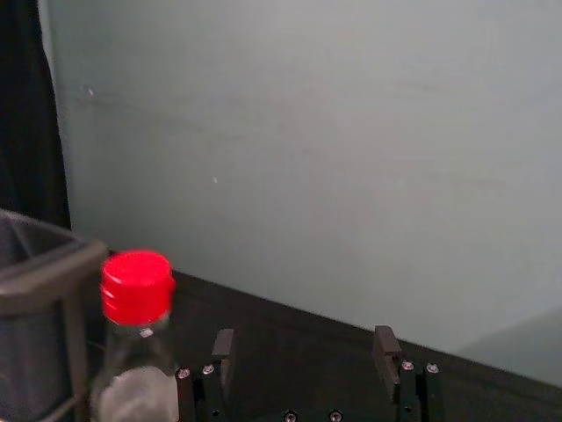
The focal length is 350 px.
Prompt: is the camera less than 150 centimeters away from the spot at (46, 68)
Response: Yes.

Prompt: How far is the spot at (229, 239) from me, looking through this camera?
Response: 78.9 centimeters or so.

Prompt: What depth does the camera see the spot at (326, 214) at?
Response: 70.2 centimeters from the camera.

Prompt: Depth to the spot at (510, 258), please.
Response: Its depth is about 61.7 centimeters.

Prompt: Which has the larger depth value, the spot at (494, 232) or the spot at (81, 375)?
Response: The spot at (494, 232) is deeper.

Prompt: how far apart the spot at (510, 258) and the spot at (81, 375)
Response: The distance is about 67.7 centimeters.

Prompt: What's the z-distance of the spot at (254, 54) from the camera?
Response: 64.1 centimeters from the camera.

